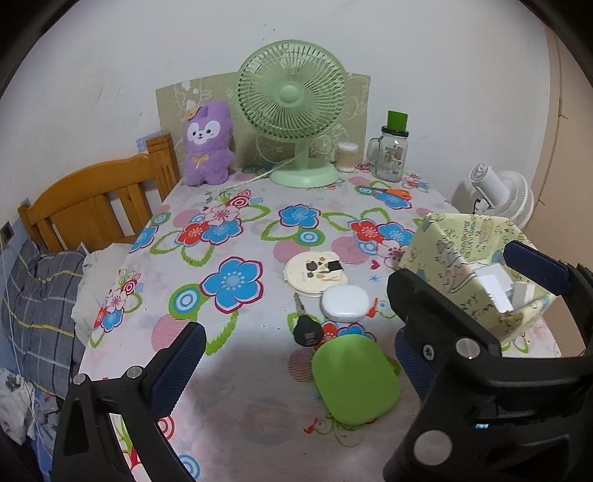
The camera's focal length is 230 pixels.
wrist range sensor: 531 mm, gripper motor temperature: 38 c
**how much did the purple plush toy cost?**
i can't tell its price from a photo.

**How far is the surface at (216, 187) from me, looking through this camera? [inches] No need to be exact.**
20

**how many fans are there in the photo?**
there are two fans.

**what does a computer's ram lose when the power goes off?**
the data stored in it

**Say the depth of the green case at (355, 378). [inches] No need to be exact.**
7

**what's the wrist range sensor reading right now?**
the wrist range sensor reads 531 mm.

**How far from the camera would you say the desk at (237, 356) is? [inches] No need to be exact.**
8

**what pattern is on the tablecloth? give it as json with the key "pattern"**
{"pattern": "floral"}

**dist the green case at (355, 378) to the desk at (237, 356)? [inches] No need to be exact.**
5

